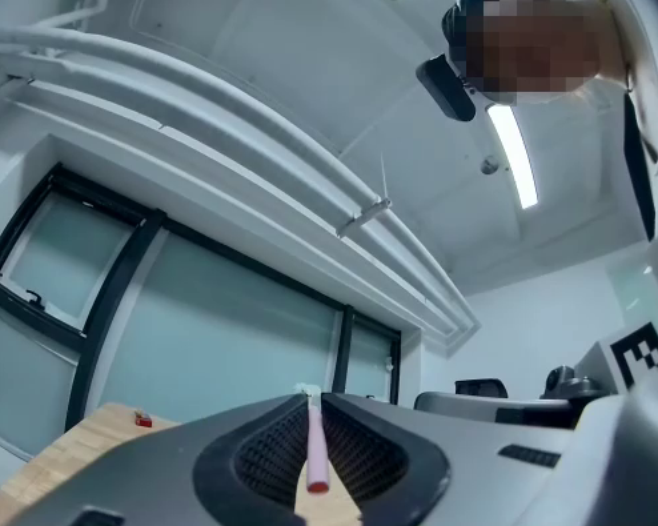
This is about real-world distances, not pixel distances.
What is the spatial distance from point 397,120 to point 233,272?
2041mm

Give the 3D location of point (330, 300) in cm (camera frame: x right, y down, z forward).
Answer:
(2.0, 32.9, 174.9)

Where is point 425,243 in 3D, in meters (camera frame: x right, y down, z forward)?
(1.380, -0.305, 2.784)

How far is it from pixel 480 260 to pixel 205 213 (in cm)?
367.5

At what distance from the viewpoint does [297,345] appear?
1.407 meters

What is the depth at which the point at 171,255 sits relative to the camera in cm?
103.9

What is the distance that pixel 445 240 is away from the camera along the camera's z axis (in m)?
2.979

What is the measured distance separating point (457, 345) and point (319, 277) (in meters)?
2.450

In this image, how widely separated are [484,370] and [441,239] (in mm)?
1973

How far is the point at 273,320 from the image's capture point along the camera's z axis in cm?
135.8

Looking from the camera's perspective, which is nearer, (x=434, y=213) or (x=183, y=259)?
(x=183, y=259)

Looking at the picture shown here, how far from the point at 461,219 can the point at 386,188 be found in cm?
119.7

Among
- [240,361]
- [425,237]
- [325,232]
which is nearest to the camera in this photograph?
[240,361]

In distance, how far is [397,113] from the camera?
171.7 cm

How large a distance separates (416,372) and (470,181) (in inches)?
90.23

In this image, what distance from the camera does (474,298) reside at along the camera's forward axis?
2.698 metres

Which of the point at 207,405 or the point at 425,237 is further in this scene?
the point at 425,237

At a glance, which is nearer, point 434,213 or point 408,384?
point 408,384

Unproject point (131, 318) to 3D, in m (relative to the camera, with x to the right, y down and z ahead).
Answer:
(-1.064, 0.271, 0.760)

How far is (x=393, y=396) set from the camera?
184.1 cm

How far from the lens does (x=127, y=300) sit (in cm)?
77.5

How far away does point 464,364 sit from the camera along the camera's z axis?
90.77 inches

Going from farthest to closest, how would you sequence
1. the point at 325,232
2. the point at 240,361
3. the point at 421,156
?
the point at 421,156 → the point at 325,232 → the point at 240,361
